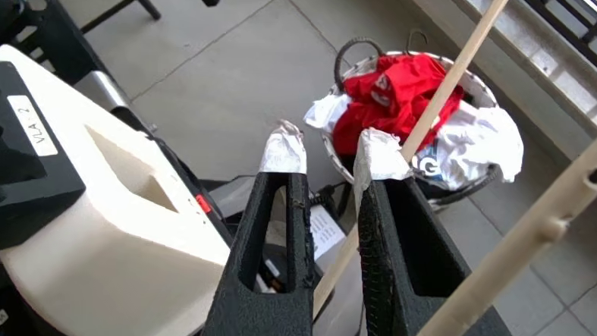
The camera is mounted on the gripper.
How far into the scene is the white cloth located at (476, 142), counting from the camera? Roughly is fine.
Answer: 99 cm
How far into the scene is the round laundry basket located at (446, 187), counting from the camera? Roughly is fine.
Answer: 100 cm
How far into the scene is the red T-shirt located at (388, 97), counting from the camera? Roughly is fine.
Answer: 96 cm
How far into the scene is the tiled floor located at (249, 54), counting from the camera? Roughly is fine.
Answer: 151 cm
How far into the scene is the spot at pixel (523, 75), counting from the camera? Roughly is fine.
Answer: 116 cm
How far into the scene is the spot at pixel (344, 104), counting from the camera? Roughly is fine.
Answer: 106 cm
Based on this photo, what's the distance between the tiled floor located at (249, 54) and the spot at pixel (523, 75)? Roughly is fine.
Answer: 77 cm
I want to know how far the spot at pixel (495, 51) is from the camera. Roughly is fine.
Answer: 120 cm
